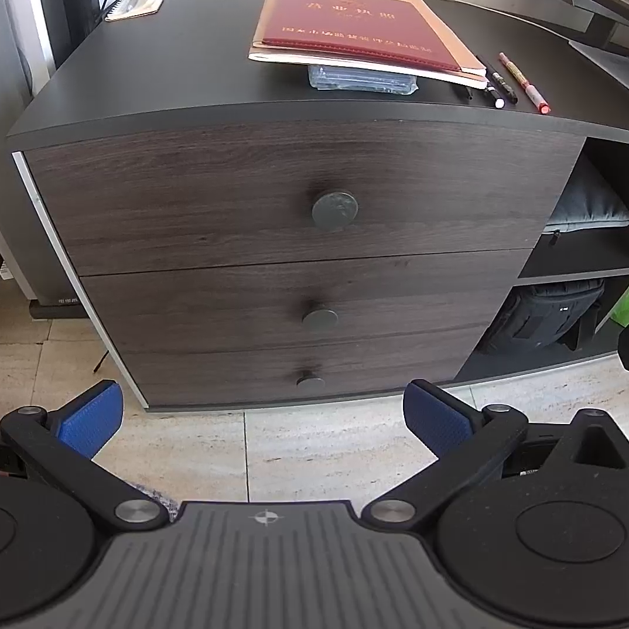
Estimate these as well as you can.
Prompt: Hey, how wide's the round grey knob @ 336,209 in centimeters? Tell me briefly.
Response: About 4.5 cm.

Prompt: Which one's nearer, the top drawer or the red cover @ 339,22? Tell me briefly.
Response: the red cover

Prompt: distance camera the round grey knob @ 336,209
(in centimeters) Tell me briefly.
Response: The round grey knob @ 336,209 sits about 40.6 cm away.

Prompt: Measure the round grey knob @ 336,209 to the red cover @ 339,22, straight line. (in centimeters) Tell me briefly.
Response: 17.5 cm or so.

